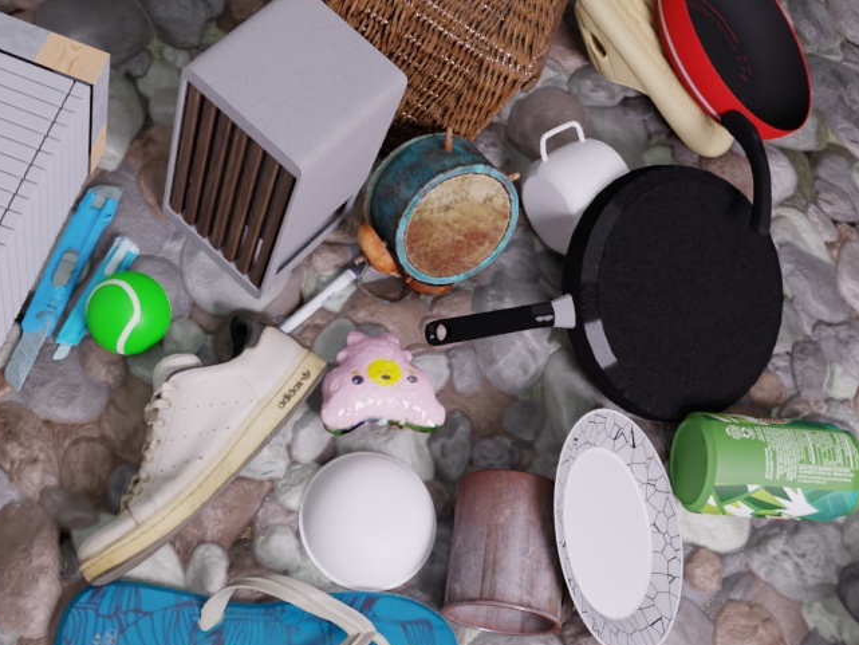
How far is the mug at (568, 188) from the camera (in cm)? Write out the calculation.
Endpoints: (612, 147), (540, 240)
Actual size ≈ 10.5 cm
Size in pixels = √((612 - 540)² + (240 - 147)²) = 118 px
Focal length ≈ 1230 px
Depth = focal length × actual size / size in pixels = 1230 × 10.5 / 118 = 109.4 cm
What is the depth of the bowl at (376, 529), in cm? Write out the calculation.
Endpoints: (367, 451), (367, 591)
Actual size ≈ 10.8 cm
Size in pixels = 591 - 451 = 140 px
Depth = focal length × actual size / size in pixels = 1230 × 10.8 / 140 = 94.9 cm
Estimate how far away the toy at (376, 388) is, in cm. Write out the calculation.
Endpoints: (320, 412), (446, 412)
Actual size ≈ 10.2 cm
Size in pixels = 446 - 320 = 126 px
Depth = focal length × actual size / size in pixels = 1230 × 10.2 / 126 = 99.6 cm
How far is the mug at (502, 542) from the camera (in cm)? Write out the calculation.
Endpoints: (502, 469), (502, 634)
Actual size ≈ 12.7 cm
Size in pixels = 634 - 469 = 165 px
Depth = focal length × actual size / size in pixels = 1230 × 12.7 / 165 = 94.7 cm
